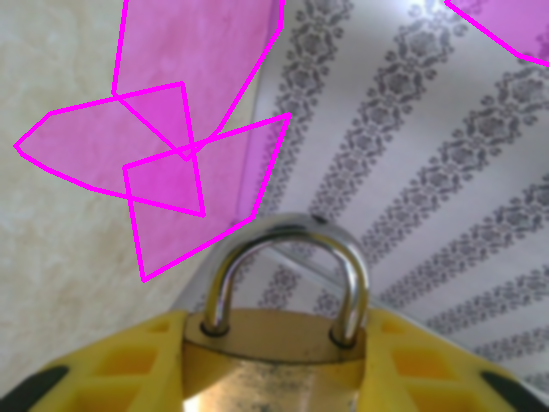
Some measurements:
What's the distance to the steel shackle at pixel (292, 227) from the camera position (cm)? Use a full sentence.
From the viewpoint of this photo, the steel shackle at pixel (292, 227) is 8.0 cm away.
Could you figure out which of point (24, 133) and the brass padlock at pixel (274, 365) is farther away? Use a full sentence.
In this photo, of point (24, 133) and the brass padlock at pixel (274, 365), the more distant one is point (24, 133).
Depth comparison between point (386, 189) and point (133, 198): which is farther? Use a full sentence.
When point (386, 189) and point (133, 198) are compared by camera distance, the farther is point (386, 189).
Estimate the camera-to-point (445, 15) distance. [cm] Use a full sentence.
From the viewpoint of this photo, point (445, 15) is 38.0 cm away.
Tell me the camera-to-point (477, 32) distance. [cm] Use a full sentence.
In this image, the depth of point (477, 32) is roughly 37.8 cm.
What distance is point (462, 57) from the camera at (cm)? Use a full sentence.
Along the camera's viewing axis, point (462, 57) is 40.2 cm out.
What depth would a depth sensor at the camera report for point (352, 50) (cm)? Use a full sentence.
Point (352, 50) appears at a camera distance of 45.7 cm.
